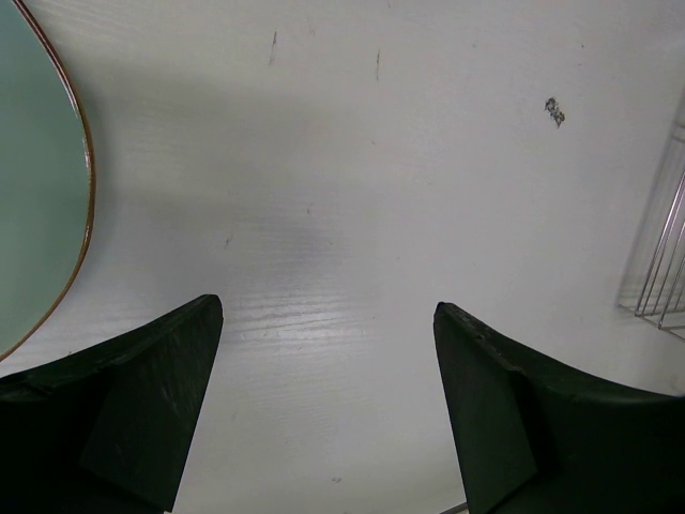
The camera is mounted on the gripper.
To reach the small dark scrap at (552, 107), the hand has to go right.
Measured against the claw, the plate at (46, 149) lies left.
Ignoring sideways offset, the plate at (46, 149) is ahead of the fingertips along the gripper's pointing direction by six centimetres.
